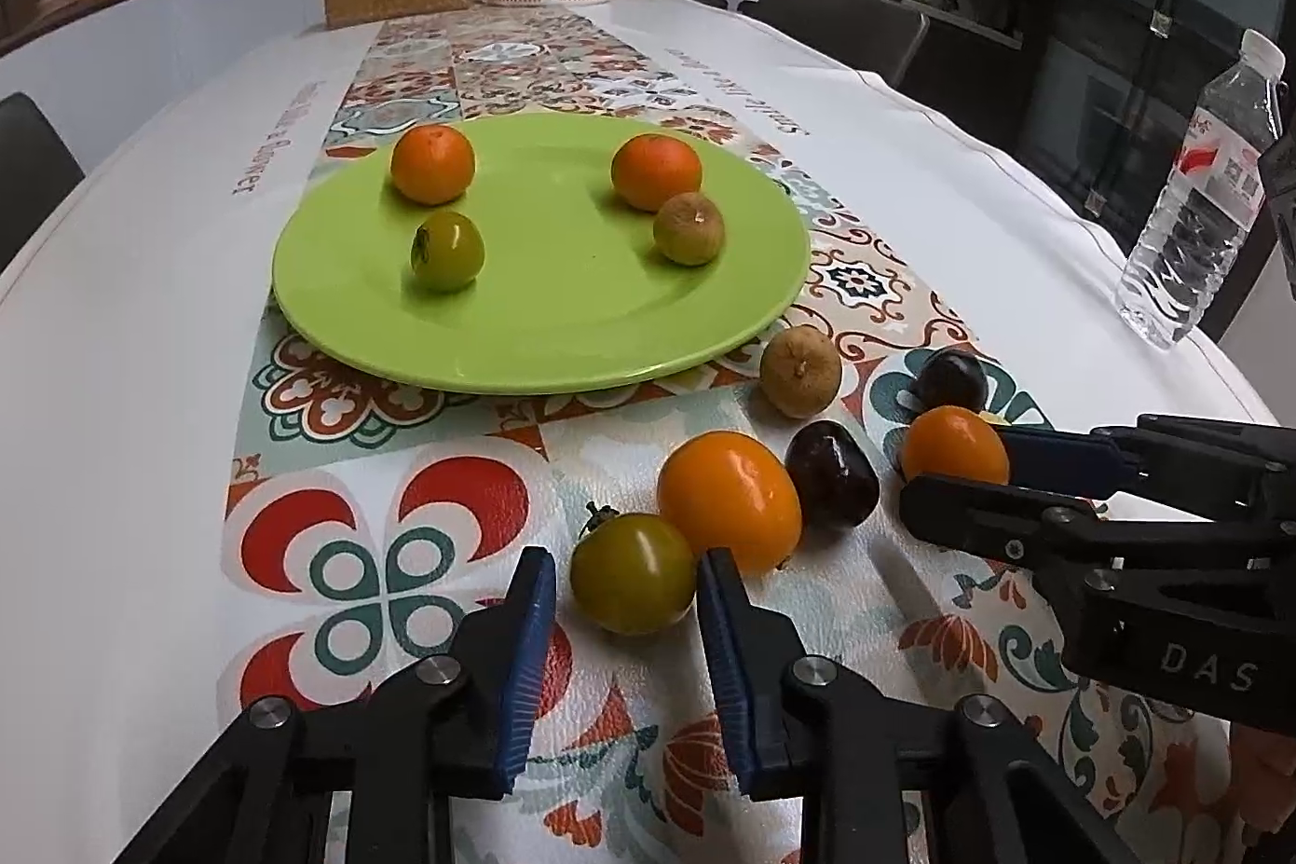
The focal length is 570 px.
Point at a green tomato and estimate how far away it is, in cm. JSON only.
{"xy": [633, 571], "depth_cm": 11.3}
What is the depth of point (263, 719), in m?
0.061
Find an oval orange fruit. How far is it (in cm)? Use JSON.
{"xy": [729, 497], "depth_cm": 12.5}
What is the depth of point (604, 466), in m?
0.159
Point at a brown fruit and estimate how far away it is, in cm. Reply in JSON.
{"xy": [801, 372], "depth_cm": 16.1}
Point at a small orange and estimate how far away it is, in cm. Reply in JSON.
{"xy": [952, 446], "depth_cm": 13.9}
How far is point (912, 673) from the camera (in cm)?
12.1
